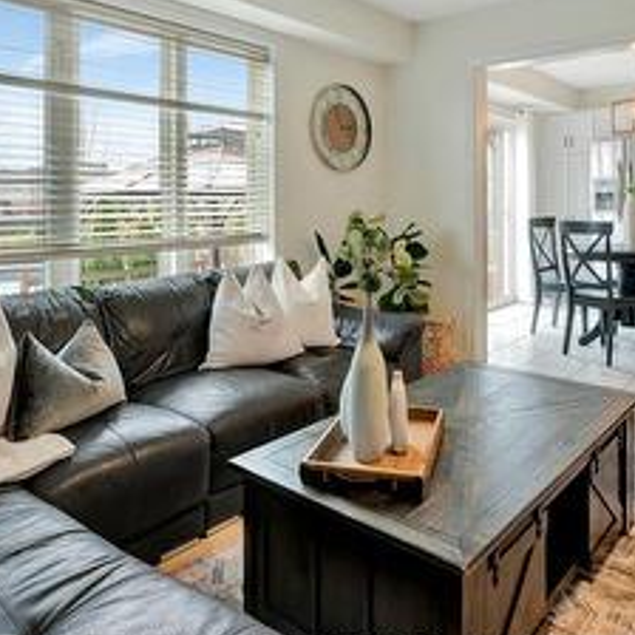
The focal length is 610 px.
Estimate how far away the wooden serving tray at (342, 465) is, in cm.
153.6
